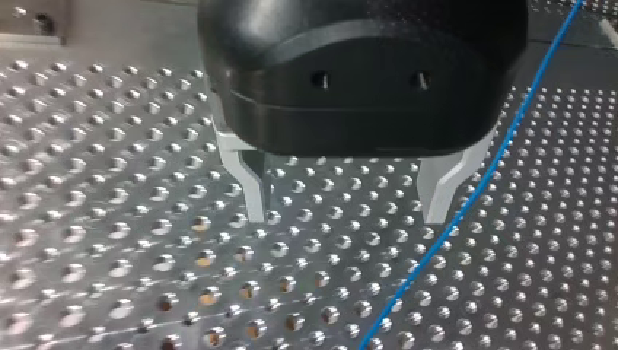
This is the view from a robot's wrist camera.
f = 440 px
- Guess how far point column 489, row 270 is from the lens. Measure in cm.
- 28.4 cm.
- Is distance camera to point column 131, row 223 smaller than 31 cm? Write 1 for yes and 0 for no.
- 1
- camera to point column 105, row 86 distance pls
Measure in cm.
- 26.6 cm.
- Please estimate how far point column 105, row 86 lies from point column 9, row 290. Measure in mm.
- 128 mm.
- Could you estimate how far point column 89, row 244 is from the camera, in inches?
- 8.5 in.
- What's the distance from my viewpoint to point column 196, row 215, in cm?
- 24.0 cm.
